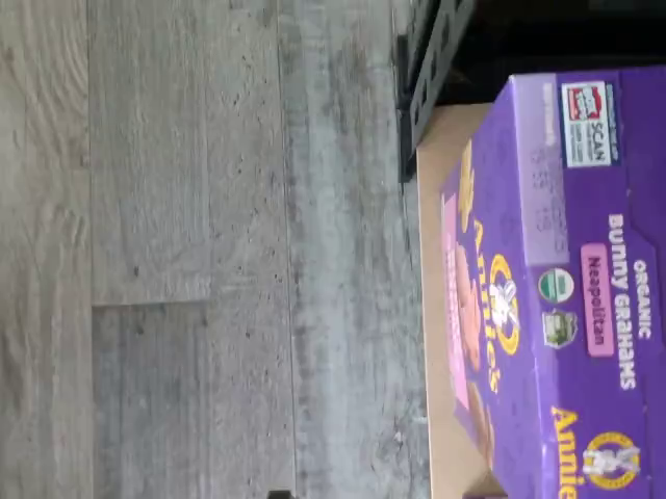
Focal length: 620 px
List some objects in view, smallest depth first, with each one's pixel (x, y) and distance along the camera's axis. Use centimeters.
purple snack box: [554, 211]; 18.5 cm
brown cardboard box: [458, 469]; 37.8 cm

